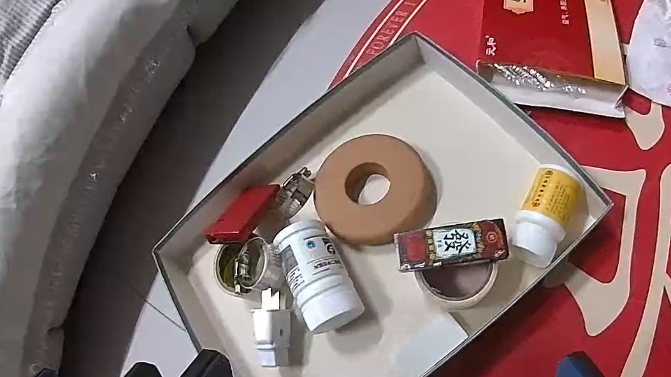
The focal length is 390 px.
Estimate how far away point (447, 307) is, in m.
0.258
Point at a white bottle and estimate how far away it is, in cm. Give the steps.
Pixel: (318, 276)
Endpoints: (288, 287), (343, 262)
Apparent size = √((343 − 288)² + (287 − 262)²) = 60 px
Physical size ≈ 4.0 cm
Depth = focal length × physical size / apparent size = 390 × 4.0 / 60 = 26.0 cm
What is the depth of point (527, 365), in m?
0.243
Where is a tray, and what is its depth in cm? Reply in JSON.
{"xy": [185, 289], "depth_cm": 29.3}
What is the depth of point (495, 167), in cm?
28.1
